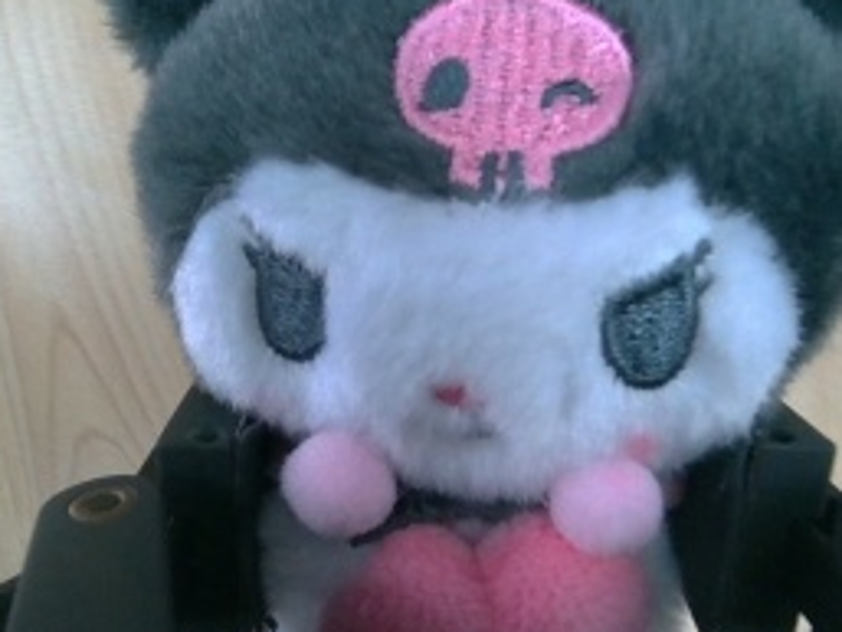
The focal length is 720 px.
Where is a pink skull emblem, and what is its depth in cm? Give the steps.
Pixel: (516, 63)
Edge pixels: (439, 5), (573, 148)
Size in pixels = sqrt((573 - 439)**2 + (148 - 5)**2) = 196 px
Physical size ~ 1.7 cm
Depth = focal length * physical size / size in pixels = 720 * 1.7 / 196 = 6.2 cm
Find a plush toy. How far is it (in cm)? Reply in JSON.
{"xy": [509, 152], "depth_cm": 6.3}
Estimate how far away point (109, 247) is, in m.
0.17
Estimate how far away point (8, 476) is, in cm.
18.0
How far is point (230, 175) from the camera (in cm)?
6.9
